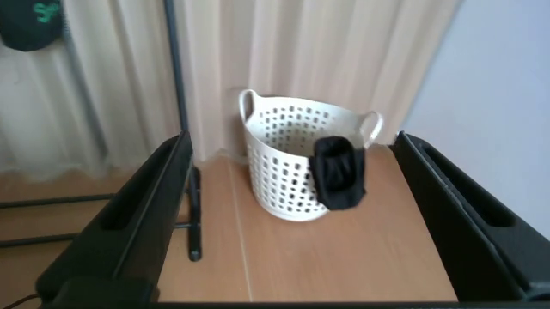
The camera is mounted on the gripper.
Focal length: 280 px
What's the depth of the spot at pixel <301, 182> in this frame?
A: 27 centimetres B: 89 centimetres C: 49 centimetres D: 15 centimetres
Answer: B
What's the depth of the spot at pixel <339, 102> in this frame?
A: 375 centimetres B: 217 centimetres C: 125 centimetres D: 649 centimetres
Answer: C
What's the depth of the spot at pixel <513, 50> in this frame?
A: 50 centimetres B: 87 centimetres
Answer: B
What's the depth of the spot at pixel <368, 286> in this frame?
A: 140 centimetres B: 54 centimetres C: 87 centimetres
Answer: C
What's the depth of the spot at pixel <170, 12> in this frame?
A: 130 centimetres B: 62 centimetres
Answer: B
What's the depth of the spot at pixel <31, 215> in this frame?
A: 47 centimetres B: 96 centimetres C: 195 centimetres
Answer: B
